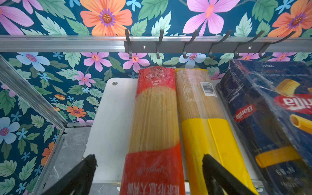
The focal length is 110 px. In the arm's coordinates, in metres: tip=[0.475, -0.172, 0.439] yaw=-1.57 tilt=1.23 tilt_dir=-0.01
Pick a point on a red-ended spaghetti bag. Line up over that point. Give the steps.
Red-ended spaghetti bag: at (154, 118)
Where the gripper would land: (147, 173)
Error right in the picture ≈ 0.010 m
Error up in the picture ≈ 0.066 m
Picture right, in the arm's axes = (cos(yaw), sin(yaw)) = (cos(-1.57), sin(-1.57)) = (0.001, -1.000)
Picture up, in the arm's axes = (-sin(yaw), cos(yaw)) = (1.000, 0.001)
Move = error right × picture right + error up × picture up = 0.010 × (0.001, -1.000) + 0.066 × (1.000, 0.001) = (0.066, -0.010) m
Target = tip + move = (0.475, -0.172) + (0.066, -0.010) = (0.541, -0.182) m
Length of the move = √(0.066² + (-0.010)²) = 0.067 m
Lined up to begin with (within 0.02 m)? 0.067 ≥ 0.02, so no
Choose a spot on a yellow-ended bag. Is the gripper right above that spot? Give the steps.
Yellow-ended bag: at (199, 109)
Where the gripper would land: (147, 173)
Error right in the picture ≈ 0.087 m
Error up in the picture ≈ 0.085 m
Picture right, in the arm's axes = (cos(yaw), sin(yaw)) = (cos(-1.57), sin(-1.57)) = (0.001, -1.000)
Picture up, in the arm's axes = (-sin(yaw), cos(yaw)) = (1.000, 0.001)
Move = error right × picture right + error up × picture up = 0.087 × (0.001, -1.000) + 0.085 × (1.000, 0.001) = (0.085, -0.087) m
Target = tip + move = (0.475, -0.172) + (0.085, -0.087) = (0.560, -0.259) m
Length of the move = √(0.085² + (-0.087)²) = 0.122 m
Lined up (within 0.02 m)? 0.122 ≥ 0.02, so no
